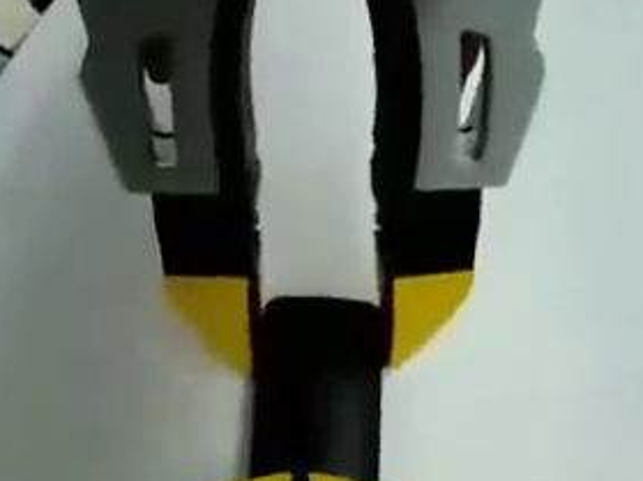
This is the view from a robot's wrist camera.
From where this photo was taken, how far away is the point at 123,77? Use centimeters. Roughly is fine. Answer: I'd estimate 8 cm.
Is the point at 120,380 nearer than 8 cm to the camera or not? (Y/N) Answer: N
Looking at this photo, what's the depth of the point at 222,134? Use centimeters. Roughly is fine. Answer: Looks like 9 cm.
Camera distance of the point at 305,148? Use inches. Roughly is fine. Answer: Roughly 8 in from the viewpoint.
